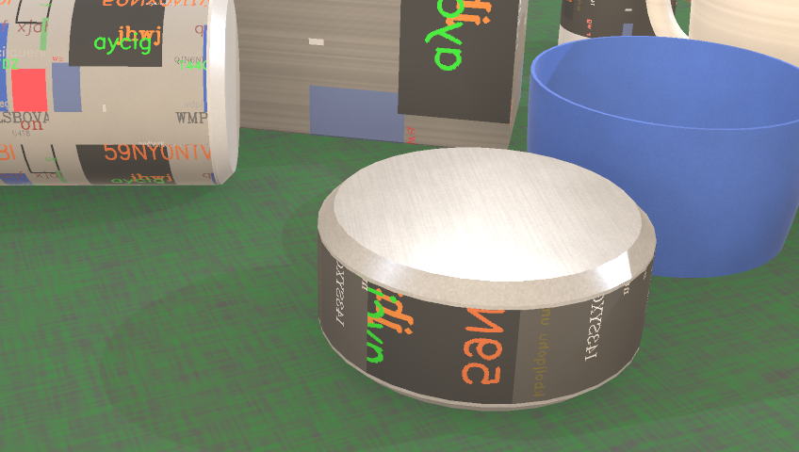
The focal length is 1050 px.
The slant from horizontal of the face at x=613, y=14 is 90 degrees.
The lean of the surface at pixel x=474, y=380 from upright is 0 degrees.
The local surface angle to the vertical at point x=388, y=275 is 45 degrees.
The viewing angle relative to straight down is 63 degrees.
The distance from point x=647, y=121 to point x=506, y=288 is 164 millimeters.
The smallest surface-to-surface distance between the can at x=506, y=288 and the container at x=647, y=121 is 6 millimeters.
